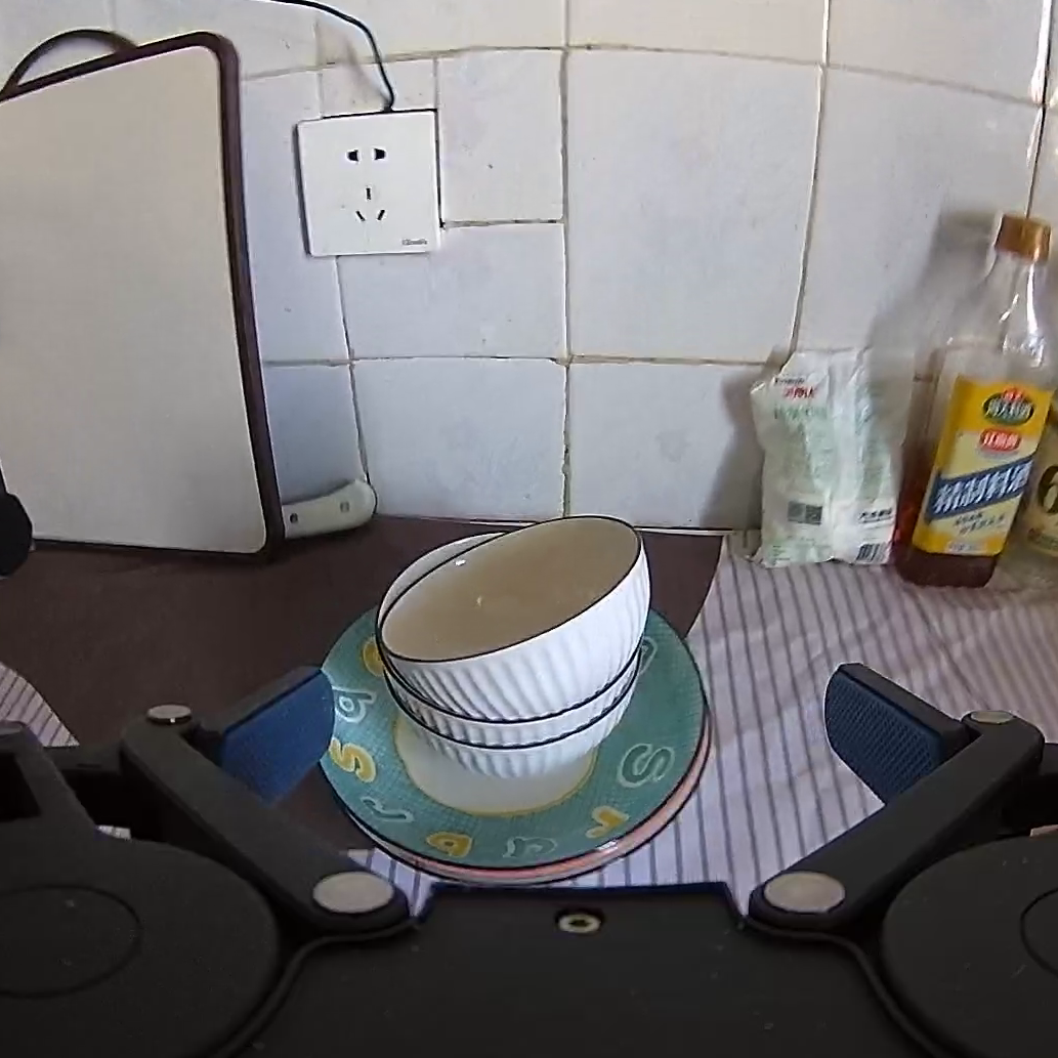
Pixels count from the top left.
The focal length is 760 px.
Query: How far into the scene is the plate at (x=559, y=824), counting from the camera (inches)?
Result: 13.0 inches.
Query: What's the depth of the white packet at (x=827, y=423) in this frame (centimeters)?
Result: 48.3 centimeters.
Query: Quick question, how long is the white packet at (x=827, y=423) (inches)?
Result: 5.6 inches.
